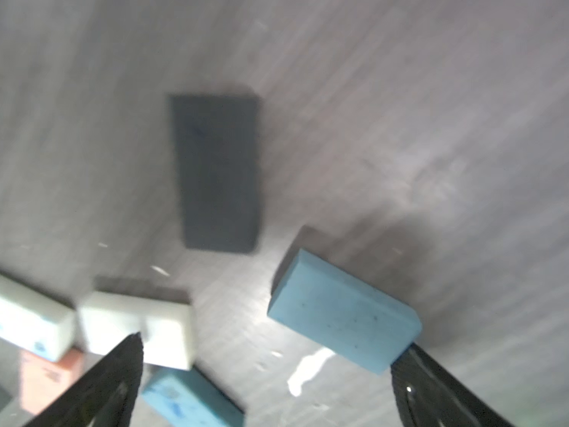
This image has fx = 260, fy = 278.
Q: To approach the white eraser at 5,308, should a gripper at the image's centre head left or right in the picture?
A: left
Q: Going from the top of the image toward the bottom, which do you get to later: the white eraser at 5,308 or the pale eraser at 46,378?
A: the pale eraser
Q: Sweeping your eyes across from the right edge, would the white eraser at 5,308 be seen before or after the midpoint?
A: after
